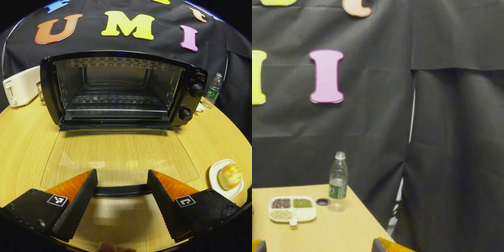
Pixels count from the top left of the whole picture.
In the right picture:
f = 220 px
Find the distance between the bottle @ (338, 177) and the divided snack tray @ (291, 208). roughly 189 millimeters
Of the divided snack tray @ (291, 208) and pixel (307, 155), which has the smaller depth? the divided snack tray @ (291, 208)
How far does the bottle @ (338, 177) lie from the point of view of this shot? roughly 629 millimeters
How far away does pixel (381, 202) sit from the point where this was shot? roughly 1149 millimeters
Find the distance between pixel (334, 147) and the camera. roughly 1002 millimeters
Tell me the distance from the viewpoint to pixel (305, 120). roughly 941 millimeters
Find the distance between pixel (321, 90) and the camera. roughly 977 millimeters
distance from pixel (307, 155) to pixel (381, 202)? roughly 532 millimeters
